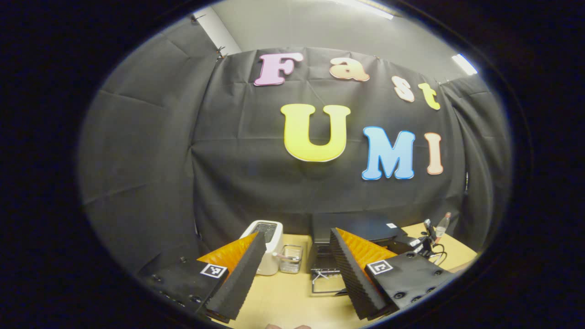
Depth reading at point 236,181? 70.7 cm
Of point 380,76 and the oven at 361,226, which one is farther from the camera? Point 380,76
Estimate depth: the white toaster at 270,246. 39.5 cm
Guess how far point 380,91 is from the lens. 63.8 cm
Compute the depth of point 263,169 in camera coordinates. 70.1 cm
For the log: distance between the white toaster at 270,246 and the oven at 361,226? 33.5 cm
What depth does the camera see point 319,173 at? 68.9 cm
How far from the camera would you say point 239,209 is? 73.0 cm
